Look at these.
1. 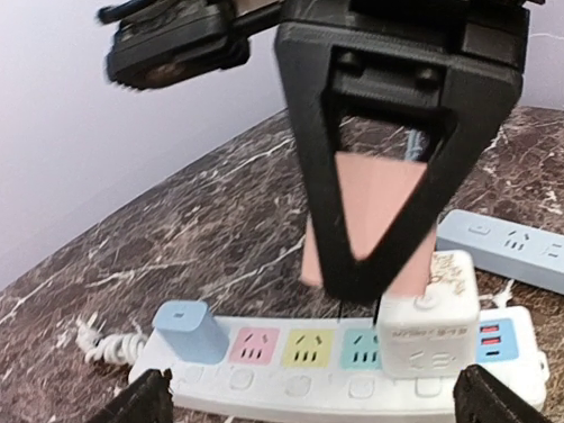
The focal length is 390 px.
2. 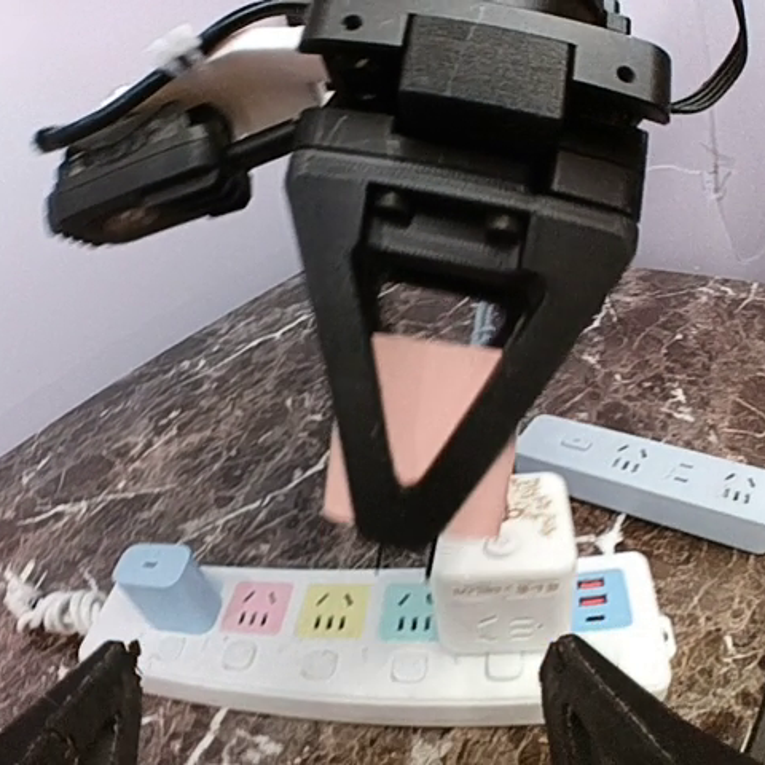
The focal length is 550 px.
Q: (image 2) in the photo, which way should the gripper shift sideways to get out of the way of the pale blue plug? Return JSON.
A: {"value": "right"}
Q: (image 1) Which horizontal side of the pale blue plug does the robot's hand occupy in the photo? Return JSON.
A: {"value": "right"}
